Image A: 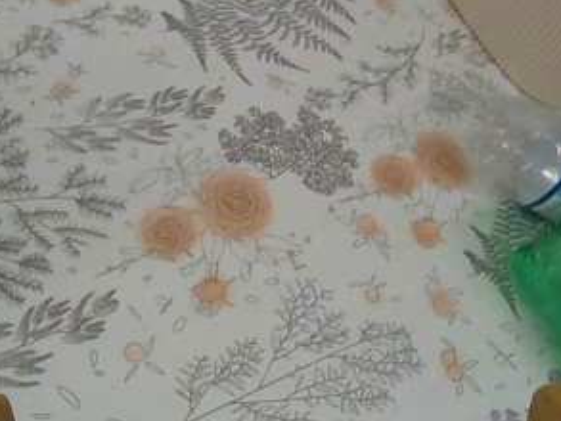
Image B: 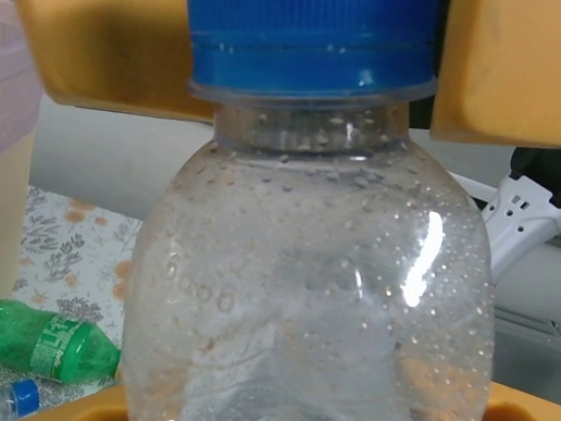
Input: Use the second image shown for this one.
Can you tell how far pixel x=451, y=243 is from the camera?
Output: 6.3 cm.
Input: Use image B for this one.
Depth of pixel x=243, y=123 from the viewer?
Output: 6.5 cm.
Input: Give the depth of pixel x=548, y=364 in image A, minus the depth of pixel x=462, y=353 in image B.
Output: 37.4 cm.
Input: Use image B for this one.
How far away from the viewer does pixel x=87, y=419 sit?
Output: 7.0 cm.
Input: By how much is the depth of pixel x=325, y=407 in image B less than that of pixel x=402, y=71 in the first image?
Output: 44.7 cm.
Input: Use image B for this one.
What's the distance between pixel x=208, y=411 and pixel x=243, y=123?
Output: 4.1 cm.
